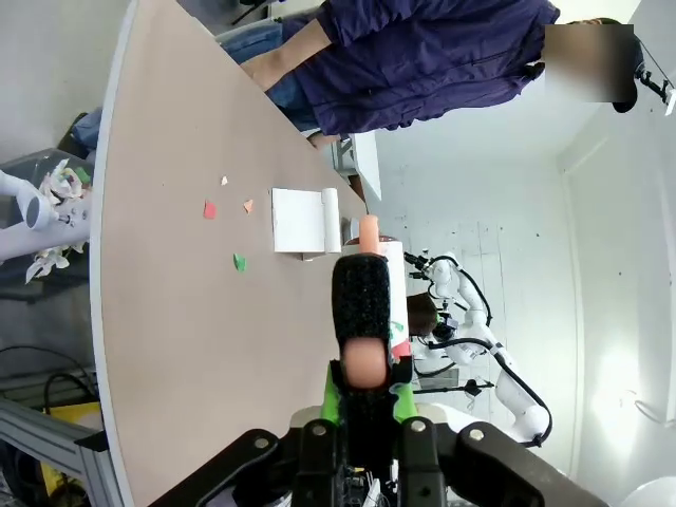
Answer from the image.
* **dist the surface at (646, 198) to the surface at (196, 152):** 117.4 inches
* **the surface at (348, 393) distance from viewpoint:** 4.5 inches
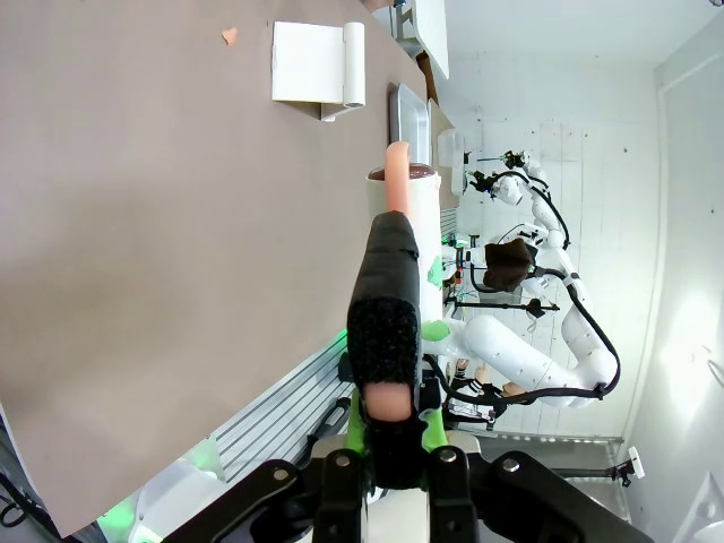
* **dist the surface at (416, 421) to the surface at (136, 89):** 11.9 inches
* **the surface at (679, 471) distance from viewpoint:** 84.5 inches
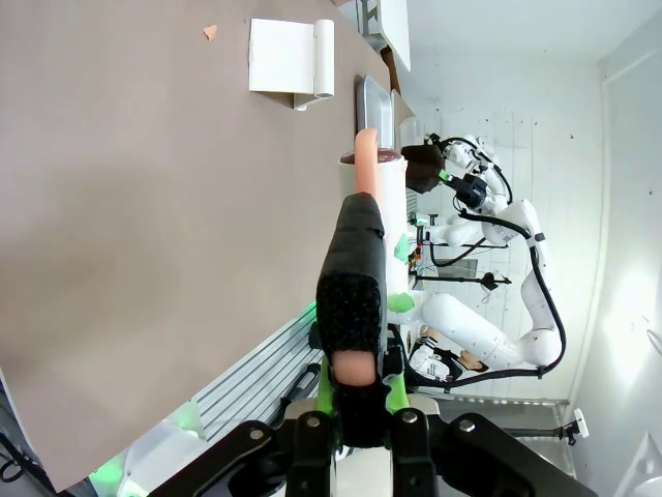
* **dist the surface at (612, 146) to the surface at (61, 181):** 157.6 inches
* **the surface at (61, 181) distance from viewpoint:** 8.6 inches
